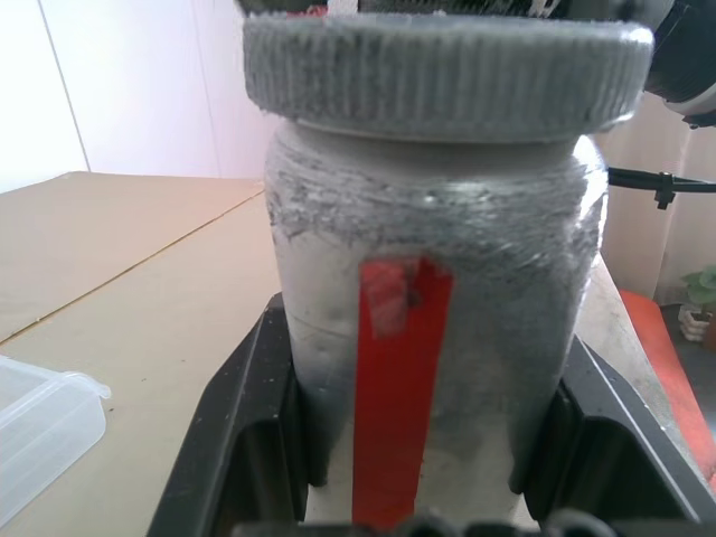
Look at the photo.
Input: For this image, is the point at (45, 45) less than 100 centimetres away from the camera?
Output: Yep
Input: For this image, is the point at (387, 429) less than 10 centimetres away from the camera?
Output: Yep
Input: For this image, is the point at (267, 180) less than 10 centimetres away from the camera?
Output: Yep
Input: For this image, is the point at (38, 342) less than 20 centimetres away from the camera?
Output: Nope
